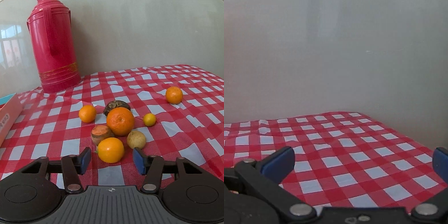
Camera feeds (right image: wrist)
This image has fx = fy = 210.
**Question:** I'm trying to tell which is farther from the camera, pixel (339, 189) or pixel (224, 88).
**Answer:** Pixel (224, 88)

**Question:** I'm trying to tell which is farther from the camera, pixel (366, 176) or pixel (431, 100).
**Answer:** Pixel (431, 100)

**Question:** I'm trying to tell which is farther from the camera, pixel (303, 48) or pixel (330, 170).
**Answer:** Pixel (303, 48)

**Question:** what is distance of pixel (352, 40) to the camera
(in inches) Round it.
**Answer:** About 25 inches

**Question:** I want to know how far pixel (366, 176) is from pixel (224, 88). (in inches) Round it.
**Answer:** About 18 inches

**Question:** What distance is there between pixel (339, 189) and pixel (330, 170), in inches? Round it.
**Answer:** About 2 inches

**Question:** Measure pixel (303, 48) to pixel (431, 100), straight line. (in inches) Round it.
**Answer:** About 22 inches

